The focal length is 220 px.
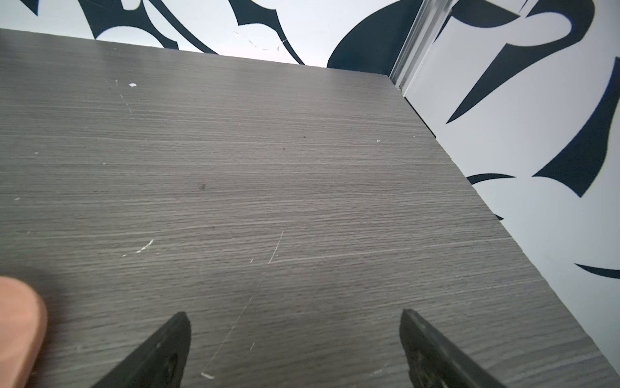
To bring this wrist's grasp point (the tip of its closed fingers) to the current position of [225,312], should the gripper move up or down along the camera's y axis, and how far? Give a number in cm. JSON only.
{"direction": "down", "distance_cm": 1.9}

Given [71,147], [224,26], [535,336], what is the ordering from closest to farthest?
[535,336], [71,147], [224,26]

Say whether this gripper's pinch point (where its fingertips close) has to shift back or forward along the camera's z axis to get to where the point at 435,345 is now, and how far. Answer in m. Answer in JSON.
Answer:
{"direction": "back", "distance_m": 0.023}

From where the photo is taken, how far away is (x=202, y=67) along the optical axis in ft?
1.049

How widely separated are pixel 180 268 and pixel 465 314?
0.694 feet

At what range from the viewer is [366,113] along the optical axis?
12.64 inches

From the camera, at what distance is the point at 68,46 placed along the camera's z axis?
0.294 m

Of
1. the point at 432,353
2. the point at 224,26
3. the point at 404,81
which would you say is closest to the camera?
the point at 432,353

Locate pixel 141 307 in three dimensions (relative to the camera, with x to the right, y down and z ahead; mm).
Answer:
(-94, 64, 131)

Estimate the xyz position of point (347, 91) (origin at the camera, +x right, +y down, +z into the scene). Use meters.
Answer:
(0.082, -0.159, 0.352)

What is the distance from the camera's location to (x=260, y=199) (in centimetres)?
19.4

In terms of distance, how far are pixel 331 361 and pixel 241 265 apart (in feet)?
0.267

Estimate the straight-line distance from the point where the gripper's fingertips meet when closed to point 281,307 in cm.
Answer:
5.4

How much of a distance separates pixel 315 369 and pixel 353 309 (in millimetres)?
43

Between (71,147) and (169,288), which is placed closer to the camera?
(169,288)

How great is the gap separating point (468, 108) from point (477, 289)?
0.276 metres

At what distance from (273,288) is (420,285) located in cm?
11.6

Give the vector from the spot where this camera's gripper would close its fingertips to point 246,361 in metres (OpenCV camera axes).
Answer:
(-0.028, 0.039, 0.030)

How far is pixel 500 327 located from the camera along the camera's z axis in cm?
16.2

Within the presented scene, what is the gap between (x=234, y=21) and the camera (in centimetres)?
35.5

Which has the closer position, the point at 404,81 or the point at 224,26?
the point at 224,26

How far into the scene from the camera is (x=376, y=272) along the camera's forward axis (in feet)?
0.563

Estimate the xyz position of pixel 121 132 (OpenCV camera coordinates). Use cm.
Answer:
(-17.4, -5.9, 21.5)

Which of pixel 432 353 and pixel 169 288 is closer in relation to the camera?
pixel 432 353

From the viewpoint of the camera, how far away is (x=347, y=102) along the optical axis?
33.0 centimetres

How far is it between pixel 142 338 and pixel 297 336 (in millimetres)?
89

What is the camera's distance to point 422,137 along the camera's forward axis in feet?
1.010
